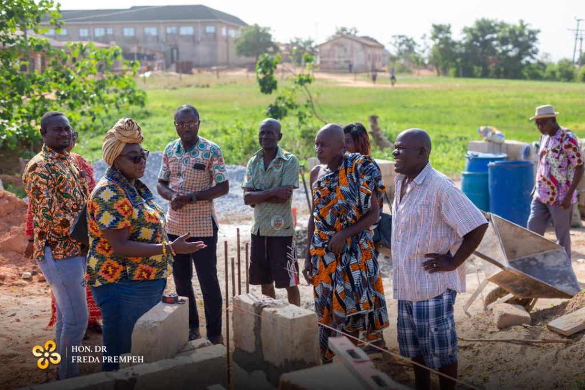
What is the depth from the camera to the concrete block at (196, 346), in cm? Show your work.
Edges: (174, 357), (210, 341)
True span across the line of sight ~ 21.9 cm
Span in pixels = sqrt((210 - 174)**2 + (357 - 341)**2) = 39 px
Focal length ~ 660 px
Depth = focal length * true span / span in pixels = 660 * 21.9 / 39 = 370.6 cm
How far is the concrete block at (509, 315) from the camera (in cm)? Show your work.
Edges: (493, 315), (530, 316)
True span across the line of sight ~ 30.1 cm
Span in pixels = sqrt((530 - 493)**2 + (316 - 315)**2) = 37 px
Depth = focal length * true span / span in pixels = 660 * 30.1 / 37 = 536.9 cm
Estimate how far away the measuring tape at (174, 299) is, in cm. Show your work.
Edges: (161, 299), (184, 299)
True span across the line of sight ~ 13.0 cm
Span in pixels = 184 - 161 = 23 px
Depth = focal length * true span / span in pixels = 660 * 13.0 / 23 = 373.0 cm
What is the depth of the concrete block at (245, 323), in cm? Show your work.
Edges: (248, 293), (243, 350)
True span across the line of sight ~ 34.9 cm
Span in pixels = sqrt((248 - 243)**2 + (350 - 293)**2) = 57 px
Depth = focal length * true span / span in pixels = 660 * 34.9 / 57 = 404.1 cm
